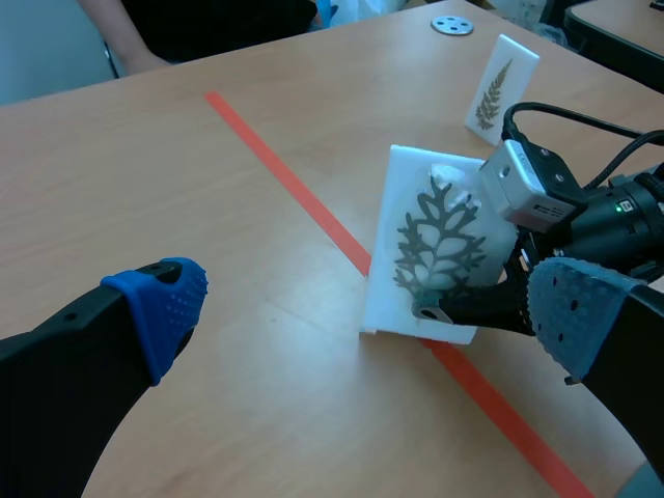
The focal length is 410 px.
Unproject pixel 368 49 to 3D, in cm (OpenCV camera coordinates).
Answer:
(5.3, -33.7, 65.7)

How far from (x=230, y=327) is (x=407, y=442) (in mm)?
160

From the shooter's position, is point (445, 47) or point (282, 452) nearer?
point (282, 452)

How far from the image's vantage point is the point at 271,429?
0.931 feet

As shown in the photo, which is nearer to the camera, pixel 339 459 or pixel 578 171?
pixel 339 459

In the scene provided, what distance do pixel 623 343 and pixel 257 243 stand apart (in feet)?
1.10

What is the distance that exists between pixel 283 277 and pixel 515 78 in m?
0.34

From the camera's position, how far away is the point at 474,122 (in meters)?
0.52

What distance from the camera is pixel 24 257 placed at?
0.36 meters

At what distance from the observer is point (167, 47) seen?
32.22 inches

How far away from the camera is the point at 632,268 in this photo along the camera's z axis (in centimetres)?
22.1

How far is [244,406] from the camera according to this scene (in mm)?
292

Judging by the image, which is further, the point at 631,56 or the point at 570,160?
the point at 631,56

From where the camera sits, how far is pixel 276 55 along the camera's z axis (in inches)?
24.57

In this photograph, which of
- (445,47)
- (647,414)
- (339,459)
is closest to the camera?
(647,414)

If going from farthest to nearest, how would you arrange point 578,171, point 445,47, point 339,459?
point 445,47 → point 578,171 → point 339,459

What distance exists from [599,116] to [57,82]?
108.5 cm

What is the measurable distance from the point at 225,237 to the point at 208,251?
0.90 inches

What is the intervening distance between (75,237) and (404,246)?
310 mm

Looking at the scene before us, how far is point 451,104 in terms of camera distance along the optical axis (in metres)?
0.57

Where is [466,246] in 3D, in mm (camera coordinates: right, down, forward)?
(83, -7, 260)

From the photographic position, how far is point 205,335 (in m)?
0.33

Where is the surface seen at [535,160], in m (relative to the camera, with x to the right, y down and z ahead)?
(0.103, -0.050, 0.209)
